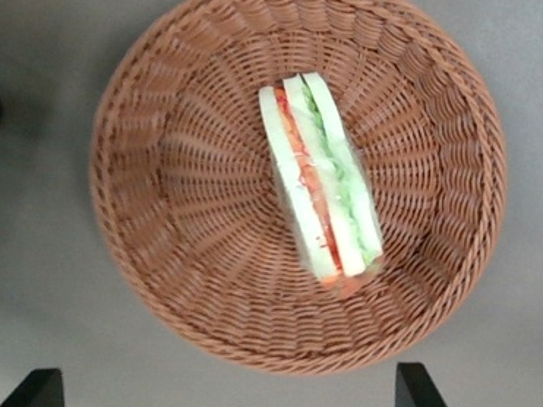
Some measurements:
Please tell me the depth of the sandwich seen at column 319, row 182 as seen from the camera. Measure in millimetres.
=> 341 millimetres
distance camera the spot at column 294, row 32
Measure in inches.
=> 16.2 inches
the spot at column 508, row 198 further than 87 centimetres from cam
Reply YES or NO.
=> NO
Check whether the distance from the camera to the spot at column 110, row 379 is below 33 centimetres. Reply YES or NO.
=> NO
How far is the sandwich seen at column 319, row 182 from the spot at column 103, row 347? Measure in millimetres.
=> 294 millimetres
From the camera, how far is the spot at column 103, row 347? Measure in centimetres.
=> 52.5 centimetres
